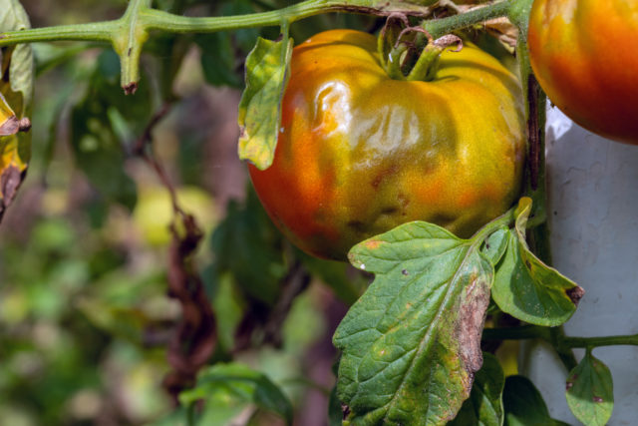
For a two-finger grasp, how wide is the leaf with brown spots at x=531, y=281? Tell me briefly.

The true width of the leaf with brown spots at x=531, y=281 is 2.2 centimetres.

Determine the distance from the green leaf at x=263, y=100 to the large ripening tomato at x=390, y=146. Tell me briefly.

The green leaf at x=263, y=100 and the large ripening tomato at x=390, y=146 are 4.5 centimetres apart.

What would the green leaf at x=263, y=100 measure tip to tip? Tell me briefly.

The longest visible dimension of the green leaf at x=263, y=100 is 4.1 centimetres.

Could you estimate how far the green leaf at x=263, y=100 is from the camera? Tell me briefly.

The green leaf at x=263, y=100 has a depth from the camera of 36.5 centimetres.

Along whichever side is longest, how long is the large ripening tomato at x=390, y=146? Tell me briefly.

At full length, the large ripening tomato at x=390, y=146 measures close to 9.2 centimetres.

